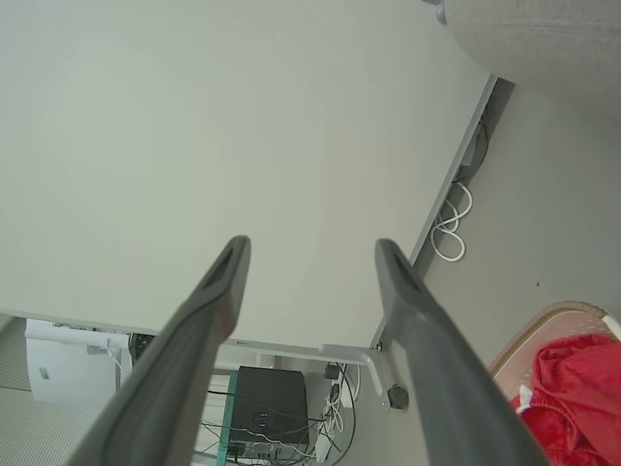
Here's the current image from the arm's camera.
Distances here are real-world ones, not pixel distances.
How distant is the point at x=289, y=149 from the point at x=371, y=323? 23.7 in
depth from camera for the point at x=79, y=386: 48.0 in
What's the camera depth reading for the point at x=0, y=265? 31.5 in
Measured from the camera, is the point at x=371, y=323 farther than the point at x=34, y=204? Yes
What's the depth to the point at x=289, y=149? 27.6 in
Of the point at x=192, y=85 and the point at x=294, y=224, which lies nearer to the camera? The point at x=192, y=85
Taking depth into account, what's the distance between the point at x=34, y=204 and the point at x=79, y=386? 34.3 in
